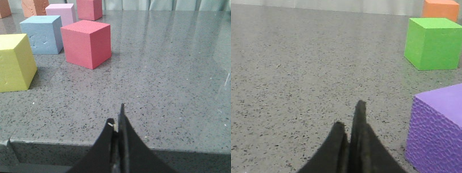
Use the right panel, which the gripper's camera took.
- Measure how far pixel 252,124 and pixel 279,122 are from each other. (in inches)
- 0.9 inches
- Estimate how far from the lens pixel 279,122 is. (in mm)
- 269 millimeters
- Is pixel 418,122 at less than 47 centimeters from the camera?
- yes
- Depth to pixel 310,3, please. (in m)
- 0.734 meters
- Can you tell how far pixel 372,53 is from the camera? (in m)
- 0.453 meters
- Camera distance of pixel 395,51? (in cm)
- 46.6 centimeters
